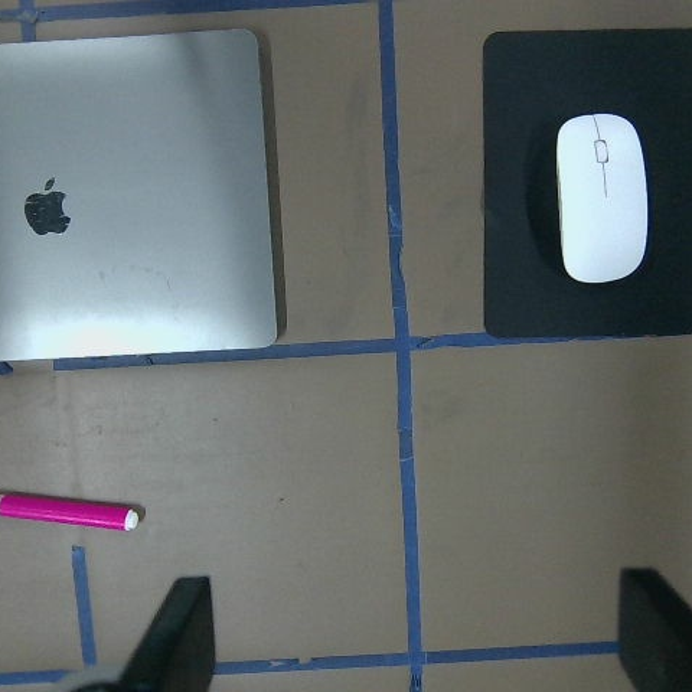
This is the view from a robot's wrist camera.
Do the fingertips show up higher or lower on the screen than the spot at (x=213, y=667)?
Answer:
In the picture, the fingertips appear higher than the spot at (x=213, y=667).
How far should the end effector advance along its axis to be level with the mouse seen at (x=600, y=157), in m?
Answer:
0.299 m more.
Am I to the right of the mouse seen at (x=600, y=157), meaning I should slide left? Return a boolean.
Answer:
false
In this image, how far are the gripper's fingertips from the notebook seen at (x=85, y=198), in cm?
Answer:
About 39.4 cm from the notebook seen at (x=85, y=198).
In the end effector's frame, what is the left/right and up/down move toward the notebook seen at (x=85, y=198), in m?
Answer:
You'd move 0.202 m to the left and 0.125 m up.
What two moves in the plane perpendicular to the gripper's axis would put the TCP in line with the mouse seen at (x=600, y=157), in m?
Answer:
The in-plane displacement from the gripper axis to the mouse seen at (x=600, y=157) amounts to 0.144 m to the right and 0.149 m up.
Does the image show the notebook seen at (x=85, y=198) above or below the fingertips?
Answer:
In the image, the notebook seen at (x=85, y=198) is above the fingertips.
